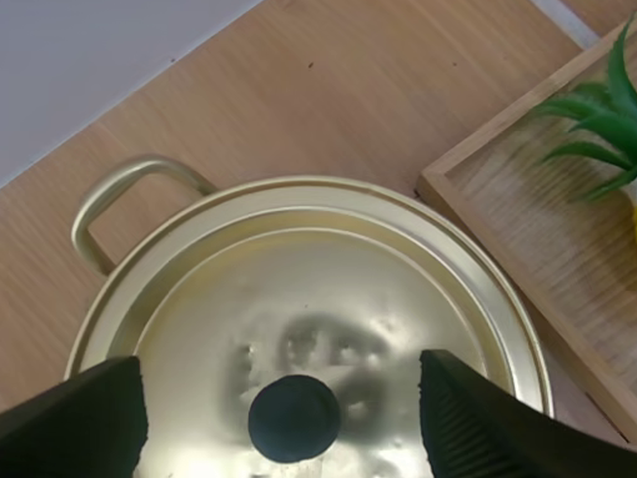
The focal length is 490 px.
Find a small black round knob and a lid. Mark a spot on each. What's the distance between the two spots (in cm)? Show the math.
Small black round knob: pixel (294, 417), depth ≈ 14.4 cm
Lid: pixel (319, 277), depth ≈ 18.0 cm
Gap across the image ≈ 4.1 cm
Depth gap = 18.0 - 14.4 = 3.6 cm
Distance = √(gap across the image² + depth gap²) = √(4.1² + 3.6²) = 5.5 cm
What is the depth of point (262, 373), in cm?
17.1
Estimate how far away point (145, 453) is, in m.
0.175
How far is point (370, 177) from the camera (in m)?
0.264
